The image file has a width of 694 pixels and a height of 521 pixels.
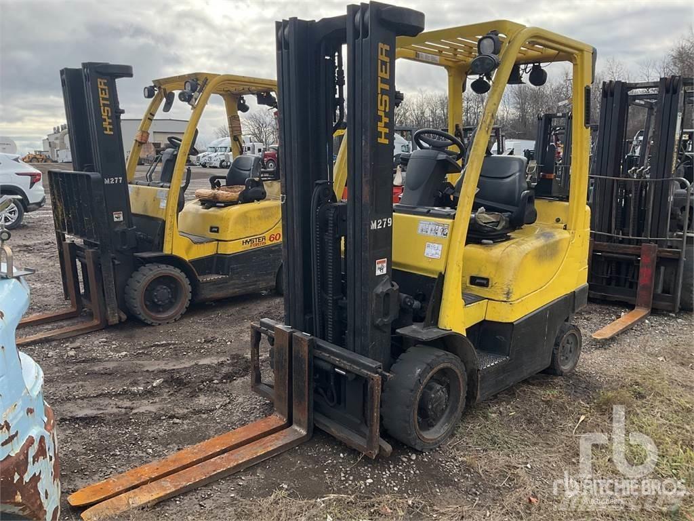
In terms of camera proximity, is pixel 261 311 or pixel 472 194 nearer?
pixel 472 194

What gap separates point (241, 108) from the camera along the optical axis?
735cm

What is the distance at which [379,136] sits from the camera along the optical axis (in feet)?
10.4

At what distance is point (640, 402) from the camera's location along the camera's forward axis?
420 cm

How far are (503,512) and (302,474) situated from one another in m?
1.12

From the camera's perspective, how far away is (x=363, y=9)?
3.00 m

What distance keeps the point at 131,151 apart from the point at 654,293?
6526 millimetres

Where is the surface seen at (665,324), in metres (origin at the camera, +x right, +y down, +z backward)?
(3.53, 0.71, -6.20)

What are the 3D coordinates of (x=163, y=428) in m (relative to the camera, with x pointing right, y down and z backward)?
(-1.26, 1.16, -3.86)

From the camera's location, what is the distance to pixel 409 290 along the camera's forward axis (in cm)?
391

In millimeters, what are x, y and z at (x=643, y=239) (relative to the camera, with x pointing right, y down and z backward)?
(3404, -245, -6430)

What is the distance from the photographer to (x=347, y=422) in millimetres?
3486

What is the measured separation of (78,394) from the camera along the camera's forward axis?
441 centimetres

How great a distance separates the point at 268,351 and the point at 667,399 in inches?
134

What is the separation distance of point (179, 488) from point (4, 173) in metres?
12.0

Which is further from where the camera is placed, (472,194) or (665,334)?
(665,334)

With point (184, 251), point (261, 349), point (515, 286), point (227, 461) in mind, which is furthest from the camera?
point (184, 251)

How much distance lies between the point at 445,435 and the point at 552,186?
2288 mm

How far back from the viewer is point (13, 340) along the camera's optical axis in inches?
74.4

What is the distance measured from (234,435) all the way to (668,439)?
9.33 ft

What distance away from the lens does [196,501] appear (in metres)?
2.97

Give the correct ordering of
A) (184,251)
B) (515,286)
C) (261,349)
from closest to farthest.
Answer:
(515,286) → (261,349) → (184,251)

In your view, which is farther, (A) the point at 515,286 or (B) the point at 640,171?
(B) the point at 640,171
